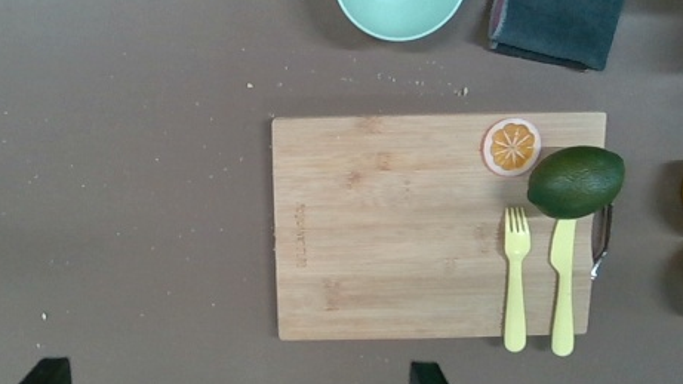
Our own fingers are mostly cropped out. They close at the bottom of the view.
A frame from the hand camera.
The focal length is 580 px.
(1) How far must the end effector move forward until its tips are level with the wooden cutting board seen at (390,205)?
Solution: 412 millimetres or so.
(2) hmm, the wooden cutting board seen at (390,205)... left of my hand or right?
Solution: right
